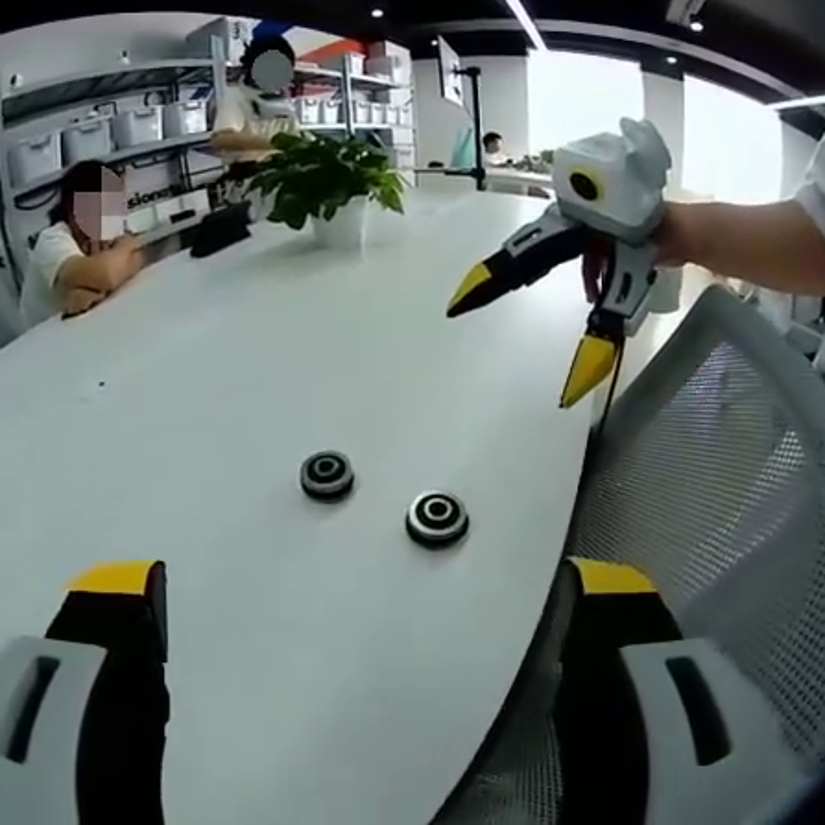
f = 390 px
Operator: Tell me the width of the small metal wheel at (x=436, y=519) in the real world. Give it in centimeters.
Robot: ~4.2 cm.
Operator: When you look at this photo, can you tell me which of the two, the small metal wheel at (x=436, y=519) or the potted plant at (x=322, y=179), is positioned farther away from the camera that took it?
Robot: The potted plant.
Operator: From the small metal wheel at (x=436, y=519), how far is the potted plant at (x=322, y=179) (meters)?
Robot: ~0.773 m.
